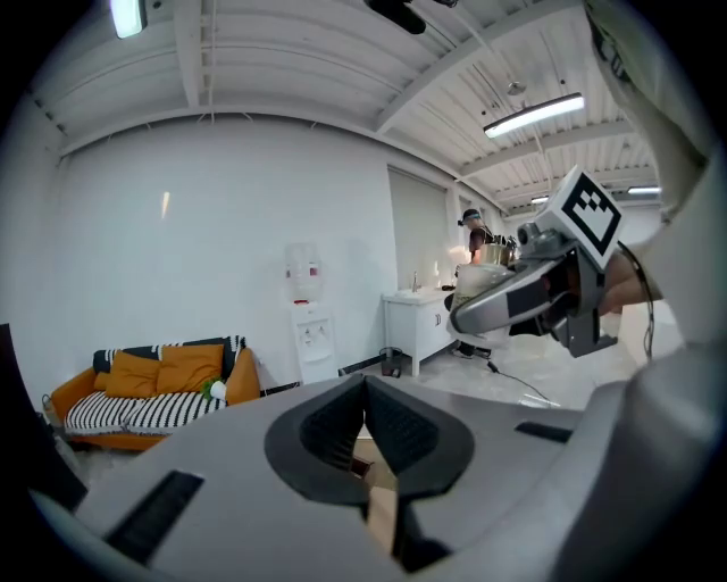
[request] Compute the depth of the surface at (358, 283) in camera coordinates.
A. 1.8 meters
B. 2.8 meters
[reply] A. 1.8 meters
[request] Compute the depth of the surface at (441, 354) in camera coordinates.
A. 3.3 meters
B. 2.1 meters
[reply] B. 2.1 meters
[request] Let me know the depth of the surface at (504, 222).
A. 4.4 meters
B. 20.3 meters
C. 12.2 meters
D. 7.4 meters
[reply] A. 4.4 meters
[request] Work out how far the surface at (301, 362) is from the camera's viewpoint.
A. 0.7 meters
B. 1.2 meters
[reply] B. 1.2 meters
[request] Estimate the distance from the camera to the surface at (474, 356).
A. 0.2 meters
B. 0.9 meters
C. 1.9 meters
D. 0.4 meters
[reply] C. 1.9 meters
